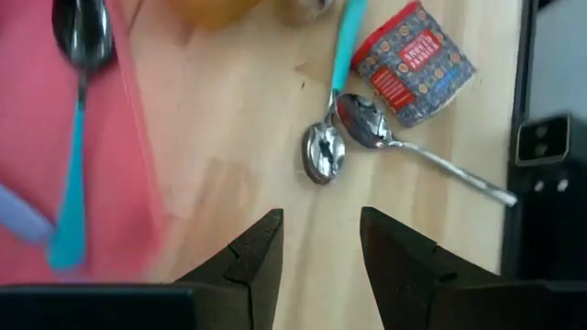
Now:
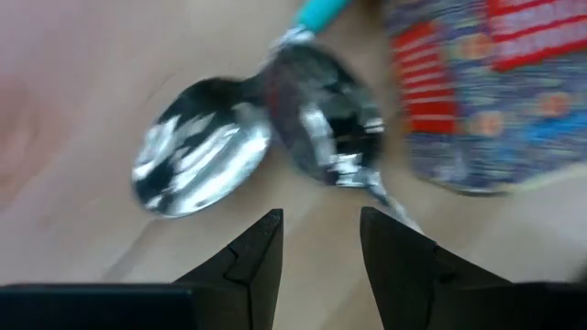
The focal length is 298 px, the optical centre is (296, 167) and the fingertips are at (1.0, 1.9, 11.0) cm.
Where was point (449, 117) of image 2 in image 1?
[408, 95]
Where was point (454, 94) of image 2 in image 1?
[405, 86]
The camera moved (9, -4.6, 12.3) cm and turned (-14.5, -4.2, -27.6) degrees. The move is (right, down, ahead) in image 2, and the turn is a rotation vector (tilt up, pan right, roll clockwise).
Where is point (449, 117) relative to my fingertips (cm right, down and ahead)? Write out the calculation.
In image 1: (408, 95)
Lens distortion: small
Corrected for the turn = (408, 95) rotated by (14.5, 4.2, 27.6) degrees = (485, 83)
Disparity in x = 485 - 449 = 36 px
Pixels from centre = 485 - 296 = 189 px
Depth = (focal length * move right - pixels from centre * move ahead) / disparity = (298 * 9 - 189 * 12.3) / 36 = (2682 - 2324.7) / 36 = 357.3 / 36 = 9.9 cm
Right of the camera = (x - centre x) * depth / focal length = (449 - 296) * 9.9 / 298 = 5.1 cm
Down from the camera = (y - centre y) * depth / focal length = (117 - 167) * 9.9 / 298 = -1.7 cm
Offset = (right, down, depth) - fingertips = (5.1, -1.7, 9.9) - (1.0, 1.9, 11.0) = (4.1, -3.6, -1.1) cm
Would the fingertips close on that exact spot? no
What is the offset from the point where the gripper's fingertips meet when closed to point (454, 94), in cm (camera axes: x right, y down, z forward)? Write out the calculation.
In image 1: (405, 86)
Lens distortion: small
Corrected for the turn = (405, 86) rotated by (14.5, 4.2, 27.6) degrees = (488, 72)
Disparity in x = 488 - 454 = 34 px
Pixels from centre = 488 - 296 = 192 px
Depth = (focal length * move right - pixels from centre * move ahead) / disparity = (298 * 9 - 192 * 12.3) / 34 = (2682 - 2361.6) / 34 = 320.4 / 34 = 9.4 cm
Right of the camera = (x - centre x) * depth / focal length = (454 - 296) * 9.4 / 298 = 5.0 cm
Down from the camera = (y - centre y) * depth / focal length = (94 - 167) * 9.4 / 298 = -2.3 cm
Offset = (right, down, depth) - fingertips = (5.0, -2.3, 9.4) - (1.0, 1.9, 11.0) = (4.0, -4.2, -1.6) cm
Would the fingertips close on that exact spot? no
